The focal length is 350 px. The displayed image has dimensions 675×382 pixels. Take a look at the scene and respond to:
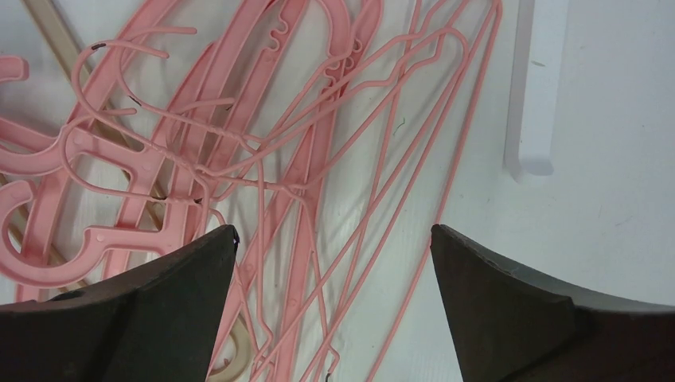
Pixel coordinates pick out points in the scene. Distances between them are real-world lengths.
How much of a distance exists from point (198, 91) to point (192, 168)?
5.7cm

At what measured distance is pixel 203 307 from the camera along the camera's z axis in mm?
113

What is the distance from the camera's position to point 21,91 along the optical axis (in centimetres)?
24.7

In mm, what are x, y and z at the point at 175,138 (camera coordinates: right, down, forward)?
(-119, -40, 254)

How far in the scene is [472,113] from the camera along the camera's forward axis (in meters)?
0.29

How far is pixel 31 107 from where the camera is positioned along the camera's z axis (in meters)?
0.25

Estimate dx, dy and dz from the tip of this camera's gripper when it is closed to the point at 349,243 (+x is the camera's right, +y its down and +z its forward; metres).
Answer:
(0.013, 0.027, 0.148)

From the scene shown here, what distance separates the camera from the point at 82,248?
0.25 m

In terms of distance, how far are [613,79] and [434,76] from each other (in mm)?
167

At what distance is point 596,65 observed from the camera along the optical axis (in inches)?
11.80

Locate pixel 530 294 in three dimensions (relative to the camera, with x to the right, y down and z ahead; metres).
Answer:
(0.043, 0.023, 0.075)

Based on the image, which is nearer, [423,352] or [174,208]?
[174,208]

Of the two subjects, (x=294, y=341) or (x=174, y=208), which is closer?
(x=174, y=208)

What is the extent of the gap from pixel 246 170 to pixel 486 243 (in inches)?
8.75

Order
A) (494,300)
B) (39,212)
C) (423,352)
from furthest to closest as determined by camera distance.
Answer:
1. (423,352)
2. (39,212)
3. (494,300)

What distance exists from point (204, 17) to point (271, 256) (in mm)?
193

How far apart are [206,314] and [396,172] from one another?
209 mm

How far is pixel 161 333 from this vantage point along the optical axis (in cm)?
8.7

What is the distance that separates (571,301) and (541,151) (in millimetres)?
254

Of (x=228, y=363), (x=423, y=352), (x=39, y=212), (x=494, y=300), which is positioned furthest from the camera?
(x=423, y=352)

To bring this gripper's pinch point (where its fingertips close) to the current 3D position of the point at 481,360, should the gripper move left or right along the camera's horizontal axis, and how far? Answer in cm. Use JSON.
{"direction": "right", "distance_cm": 4.4}

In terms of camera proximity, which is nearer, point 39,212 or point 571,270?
point 39,212

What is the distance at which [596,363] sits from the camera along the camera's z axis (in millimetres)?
58

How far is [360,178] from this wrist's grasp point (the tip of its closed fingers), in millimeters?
145

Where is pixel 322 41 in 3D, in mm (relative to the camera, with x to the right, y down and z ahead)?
(-10, -117, 267)

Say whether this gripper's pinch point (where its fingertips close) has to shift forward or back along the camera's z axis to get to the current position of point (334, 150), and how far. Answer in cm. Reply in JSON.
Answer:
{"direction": "forward", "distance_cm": 13.2}

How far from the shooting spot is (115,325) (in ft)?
0.23
